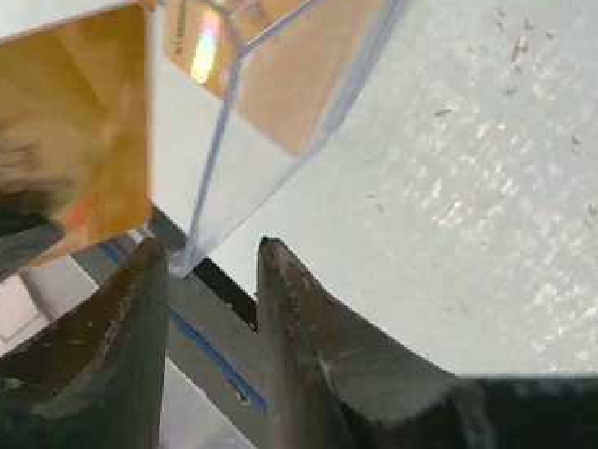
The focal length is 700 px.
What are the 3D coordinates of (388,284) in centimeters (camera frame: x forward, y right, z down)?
(23.7, 2.8, 1.9)

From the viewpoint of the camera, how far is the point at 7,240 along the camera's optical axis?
13.2cm

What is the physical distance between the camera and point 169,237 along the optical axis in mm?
326

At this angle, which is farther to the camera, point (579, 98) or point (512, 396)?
point (579, 98)

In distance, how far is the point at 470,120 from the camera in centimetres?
17.1

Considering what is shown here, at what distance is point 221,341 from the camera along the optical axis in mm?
359

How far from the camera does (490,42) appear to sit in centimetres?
15.3

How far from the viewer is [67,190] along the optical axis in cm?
14.1

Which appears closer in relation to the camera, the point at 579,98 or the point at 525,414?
the point at 525,414

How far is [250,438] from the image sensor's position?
41.5 cm

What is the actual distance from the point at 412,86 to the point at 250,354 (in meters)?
0.201

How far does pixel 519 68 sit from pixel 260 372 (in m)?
0.231

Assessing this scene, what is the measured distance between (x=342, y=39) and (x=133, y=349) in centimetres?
10.4

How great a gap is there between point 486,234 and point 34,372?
0.463ft

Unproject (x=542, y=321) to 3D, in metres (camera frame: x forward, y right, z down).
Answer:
(0.200, 0.065, 0.026)

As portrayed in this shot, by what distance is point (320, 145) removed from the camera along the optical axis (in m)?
0.211

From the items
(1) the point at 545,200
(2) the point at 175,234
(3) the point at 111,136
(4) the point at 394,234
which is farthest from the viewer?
(2) the point at 175,234

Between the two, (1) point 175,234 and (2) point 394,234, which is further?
(1) point 175,234

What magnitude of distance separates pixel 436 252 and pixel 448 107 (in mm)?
52

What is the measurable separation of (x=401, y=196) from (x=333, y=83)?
41mm

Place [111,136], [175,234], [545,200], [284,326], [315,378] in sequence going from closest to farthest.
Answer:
[315,378] < [284,326] < [111,136] < [545,200] < [175,234]

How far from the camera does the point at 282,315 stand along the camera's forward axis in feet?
0.339

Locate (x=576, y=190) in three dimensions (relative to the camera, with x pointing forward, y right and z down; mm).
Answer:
(164, 61, -8)
